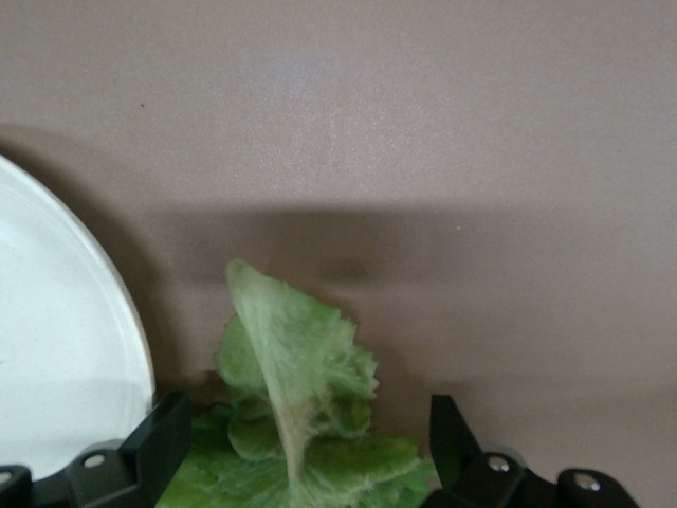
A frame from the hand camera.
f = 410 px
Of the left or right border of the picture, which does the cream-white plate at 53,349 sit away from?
right
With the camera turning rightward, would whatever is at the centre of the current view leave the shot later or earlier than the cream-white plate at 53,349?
later
